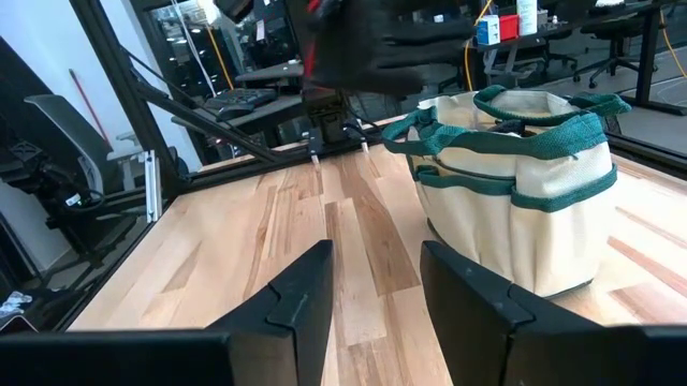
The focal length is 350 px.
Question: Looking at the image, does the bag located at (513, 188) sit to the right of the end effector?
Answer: Yes.

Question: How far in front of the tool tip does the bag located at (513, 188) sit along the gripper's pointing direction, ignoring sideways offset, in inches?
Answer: Roughly 5.1 inches.

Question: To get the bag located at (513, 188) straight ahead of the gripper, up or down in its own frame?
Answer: Down.

